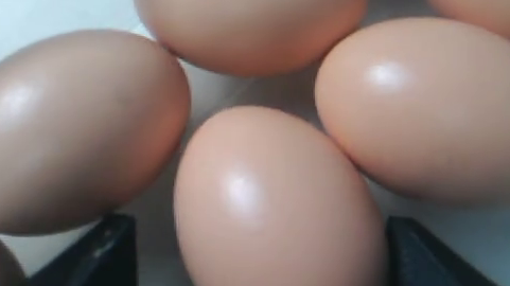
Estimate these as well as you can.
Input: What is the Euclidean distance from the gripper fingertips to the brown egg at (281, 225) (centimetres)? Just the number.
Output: 2.0
